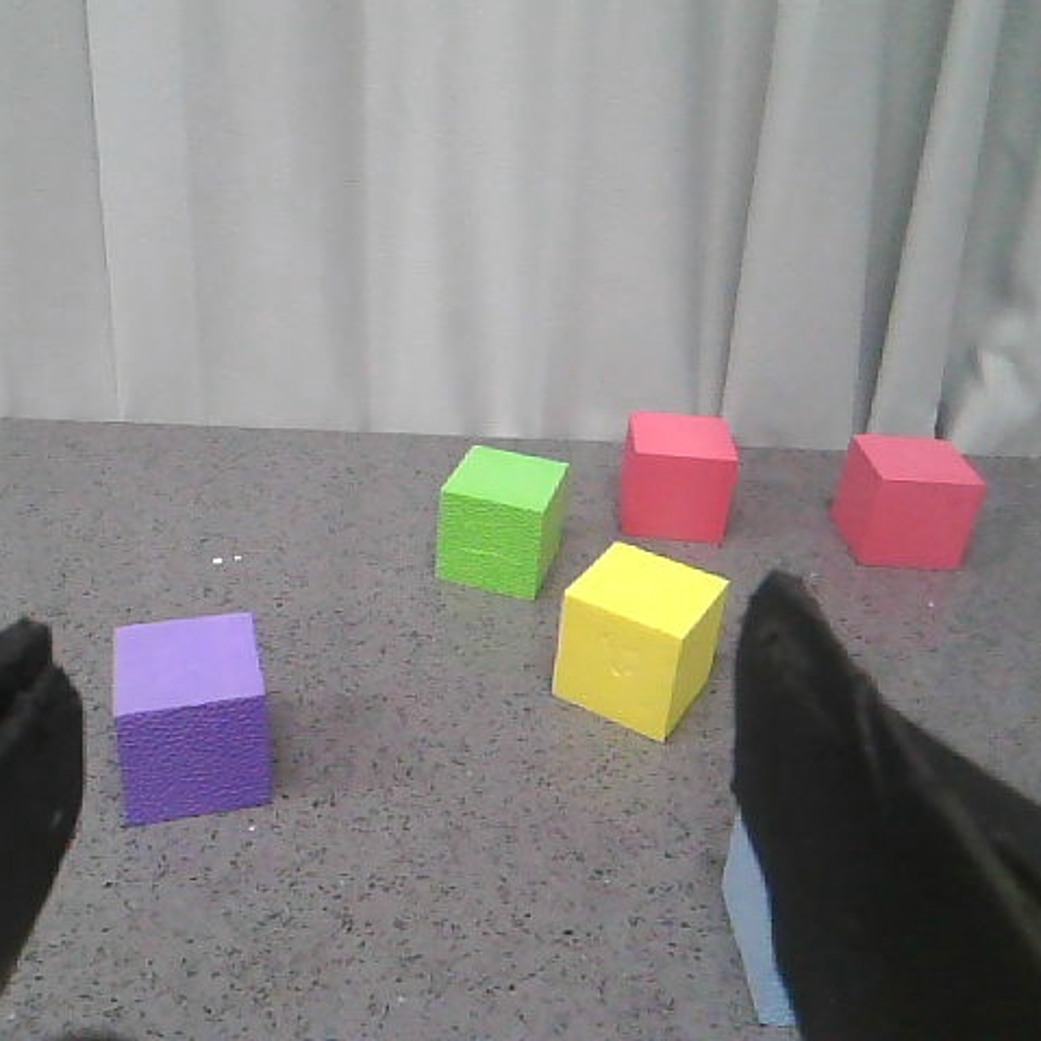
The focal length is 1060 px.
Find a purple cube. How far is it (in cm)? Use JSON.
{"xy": [192, 692], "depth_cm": 43.5}
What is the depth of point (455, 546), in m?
0.607
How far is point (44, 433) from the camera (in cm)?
76.8
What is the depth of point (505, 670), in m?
0.549
